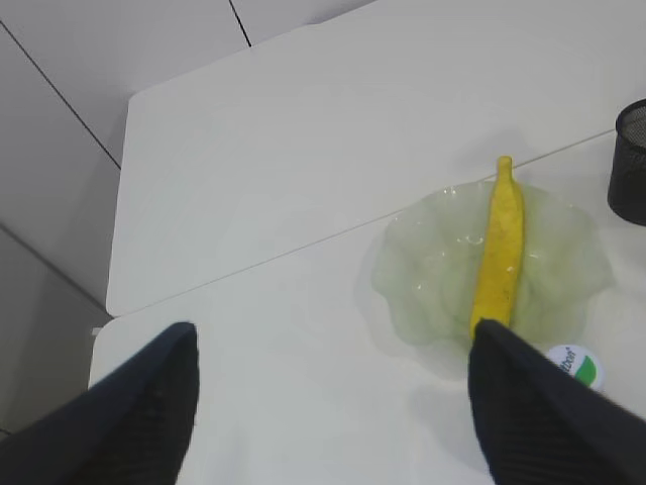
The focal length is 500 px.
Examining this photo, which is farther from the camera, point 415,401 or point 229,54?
point 229,54

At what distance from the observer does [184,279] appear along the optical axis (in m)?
0.673

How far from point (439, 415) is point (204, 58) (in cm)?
87.1

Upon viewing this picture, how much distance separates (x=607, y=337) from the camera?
1.517 ft

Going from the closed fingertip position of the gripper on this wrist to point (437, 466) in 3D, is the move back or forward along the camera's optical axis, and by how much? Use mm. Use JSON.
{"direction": "forward", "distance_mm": 312}

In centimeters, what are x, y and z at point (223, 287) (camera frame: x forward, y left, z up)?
(64.2, 13.0, -7.9)

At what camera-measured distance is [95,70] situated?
1.015m

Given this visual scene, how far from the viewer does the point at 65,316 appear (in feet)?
4.446

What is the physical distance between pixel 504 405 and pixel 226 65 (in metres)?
1.036

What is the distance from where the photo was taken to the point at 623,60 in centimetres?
70.0

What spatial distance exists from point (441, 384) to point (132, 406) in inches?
17.19

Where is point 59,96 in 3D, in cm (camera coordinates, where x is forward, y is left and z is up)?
(103.4, 54.7, 26.8)

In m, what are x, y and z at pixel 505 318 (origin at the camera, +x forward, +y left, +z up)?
(0.462, -0.168, -0.085)

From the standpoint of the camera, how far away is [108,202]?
1.247m

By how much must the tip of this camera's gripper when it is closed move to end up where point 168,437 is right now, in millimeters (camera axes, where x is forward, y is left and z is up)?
(-20, 33, -10)

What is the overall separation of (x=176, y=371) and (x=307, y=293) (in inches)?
19.50

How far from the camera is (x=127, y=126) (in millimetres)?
991

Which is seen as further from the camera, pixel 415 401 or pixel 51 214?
pixel 51 214

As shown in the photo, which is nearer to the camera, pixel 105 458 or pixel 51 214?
pixel 105 458

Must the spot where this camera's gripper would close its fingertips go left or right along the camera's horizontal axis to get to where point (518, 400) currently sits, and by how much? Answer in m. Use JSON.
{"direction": "right", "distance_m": 0.034}

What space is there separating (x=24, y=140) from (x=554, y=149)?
1038 mm

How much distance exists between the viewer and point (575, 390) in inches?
3.39

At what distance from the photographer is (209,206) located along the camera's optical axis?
29.85 inches

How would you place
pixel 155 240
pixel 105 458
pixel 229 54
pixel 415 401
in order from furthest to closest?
pixel 229 54 > pixel 155 240 > pixel 415 401 > pixel 105 458

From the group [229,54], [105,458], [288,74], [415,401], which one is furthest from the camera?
[229,54]

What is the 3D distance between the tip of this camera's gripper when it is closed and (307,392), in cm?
41.7

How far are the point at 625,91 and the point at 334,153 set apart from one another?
1.306 feet
